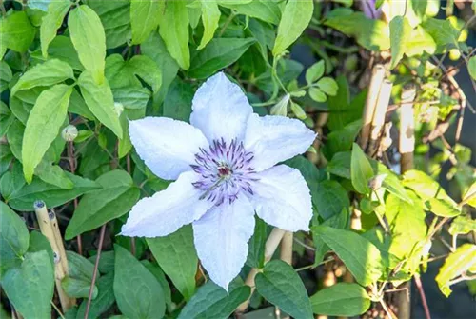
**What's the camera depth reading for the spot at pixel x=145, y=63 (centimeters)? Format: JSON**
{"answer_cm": 85.3}

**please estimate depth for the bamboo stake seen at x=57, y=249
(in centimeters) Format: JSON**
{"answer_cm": 88.1}

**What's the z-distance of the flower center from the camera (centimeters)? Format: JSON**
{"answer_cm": 82.3}

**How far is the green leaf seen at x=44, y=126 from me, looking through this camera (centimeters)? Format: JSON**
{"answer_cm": 78.4}

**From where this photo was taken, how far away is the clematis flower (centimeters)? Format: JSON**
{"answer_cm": 82.4}

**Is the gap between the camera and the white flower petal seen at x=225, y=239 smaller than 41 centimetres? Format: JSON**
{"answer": false}

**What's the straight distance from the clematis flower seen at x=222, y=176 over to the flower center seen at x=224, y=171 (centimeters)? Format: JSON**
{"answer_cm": 0.4}

